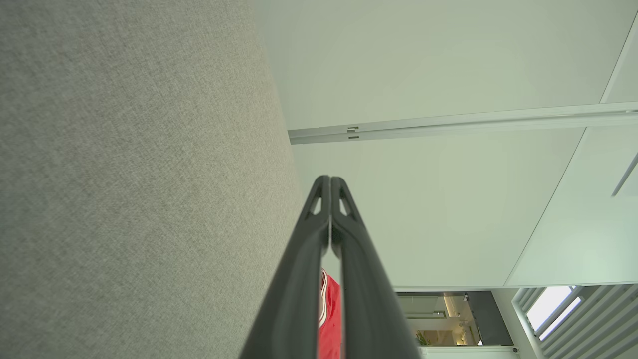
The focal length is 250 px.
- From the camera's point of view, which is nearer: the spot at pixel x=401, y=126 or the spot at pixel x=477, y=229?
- The spot at pixel x=401, y=126
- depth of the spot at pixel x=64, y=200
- 11.1 cm
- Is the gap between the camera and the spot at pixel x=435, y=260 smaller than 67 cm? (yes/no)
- No
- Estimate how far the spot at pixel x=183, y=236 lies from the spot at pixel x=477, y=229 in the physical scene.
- 117.7 cm
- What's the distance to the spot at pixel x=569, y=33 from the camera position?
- 58.7 cm
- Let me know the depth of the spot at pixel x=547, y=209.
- 91.3 cm
